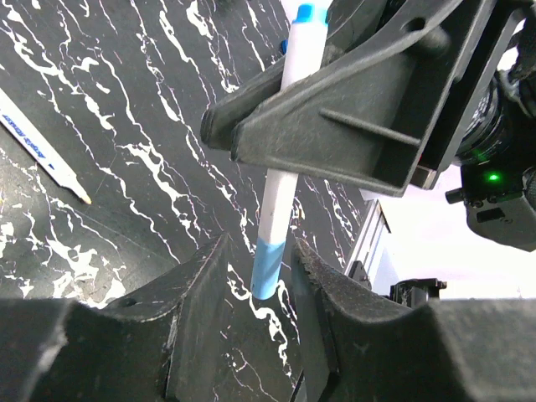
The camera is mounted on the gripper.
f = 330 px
Checking: how far is the white pen at (x=13, y=119) from my camera right now? -> ~20.2 cm
The white pen at (x=13, y=119), left of the hand or right of it? -> Left
